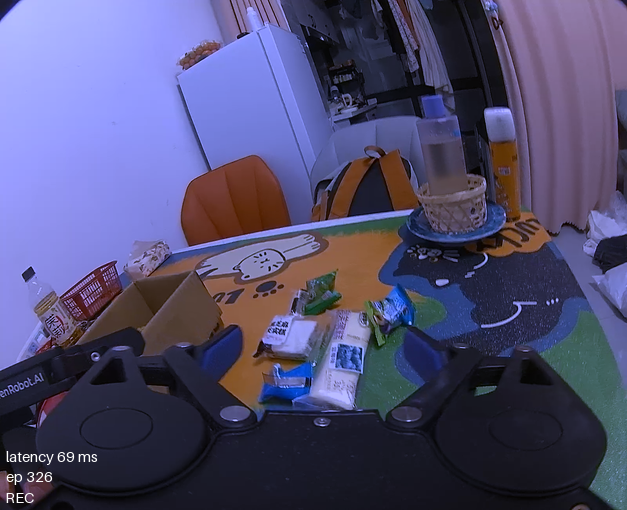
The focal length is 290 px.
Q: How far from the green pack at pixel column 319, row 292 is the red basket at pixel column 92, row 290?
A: 64.7cm.
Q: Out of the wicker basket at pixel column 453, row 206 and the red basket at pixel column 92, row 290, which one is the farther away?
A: The red basket.
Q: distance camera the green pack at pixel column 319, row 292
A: 36.9cm.
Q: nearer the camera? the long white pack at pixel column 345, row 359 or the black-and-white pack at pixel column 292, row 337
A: The long white pack.
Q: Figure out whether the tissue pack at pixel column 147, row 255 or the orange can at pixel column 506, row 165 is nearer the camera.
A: The orange can.
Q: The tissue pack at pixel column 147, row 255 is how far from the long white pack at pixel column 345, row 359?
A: 71.0cm.
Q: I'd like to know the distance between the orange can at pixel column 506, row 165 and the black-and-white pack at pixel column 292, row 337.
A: 39.9cm.
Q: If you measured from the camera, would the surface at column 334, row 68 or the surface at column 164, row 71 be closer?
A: The surface at column 164, row 71.
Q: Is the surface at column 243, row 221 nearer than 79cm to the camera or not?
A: No.
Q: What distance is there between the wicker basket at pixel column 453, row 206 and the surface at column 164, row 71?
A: 143.6cm.
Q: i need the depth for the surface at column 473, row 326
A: 27.6cm.
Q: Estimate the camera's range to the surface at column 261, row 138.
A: 118.8cm.
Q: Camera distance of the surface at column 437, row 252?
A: 41.4cm.
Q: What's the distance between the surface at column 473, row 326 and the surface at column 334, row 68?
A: 321.5cm.
